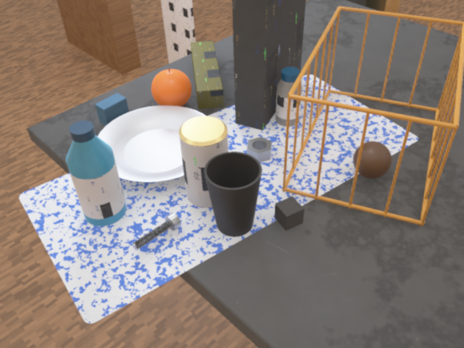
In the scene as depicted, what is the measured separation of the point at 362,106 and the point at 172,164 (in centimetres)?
37.5

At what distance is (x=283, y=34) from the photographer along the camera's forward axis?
801 millimetres

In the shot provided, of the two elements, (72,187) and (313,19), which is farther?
(313,19)

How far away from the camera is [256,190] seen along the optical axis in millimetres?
608

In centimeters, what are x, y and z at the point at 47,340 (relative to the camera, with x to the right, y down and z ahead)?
(-51.8, 46.7, 134.1)

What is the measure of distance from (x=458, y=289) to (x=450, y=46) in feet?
2.189

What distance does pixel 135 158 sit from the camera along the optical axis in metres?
0.785

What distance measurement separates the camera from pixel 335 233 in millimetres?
657

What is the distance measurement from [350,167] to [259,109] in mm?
181

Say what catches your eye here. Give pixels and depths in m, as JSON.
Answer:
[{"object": "nut", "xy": [259, 148], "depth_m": 0.797}, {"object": "bottle", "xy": [282, 97], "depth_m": 0.811}]

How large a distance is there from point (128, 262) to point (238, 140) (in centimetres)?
29.8

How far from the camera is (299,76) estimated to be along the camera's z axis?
0.643 metres

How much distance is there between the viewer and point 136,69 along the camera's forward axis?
8.128ft

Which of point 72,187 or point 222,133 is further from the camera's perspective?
point 72,187

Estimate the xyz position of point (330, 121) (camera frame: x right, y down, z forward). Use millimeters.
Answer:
(176, -94, 855)

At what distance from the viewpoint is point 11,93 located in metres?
2.333

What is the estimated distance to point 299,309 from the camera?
0.570 m

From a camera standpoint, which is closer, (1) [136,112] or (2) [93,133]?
(2) [93,133]
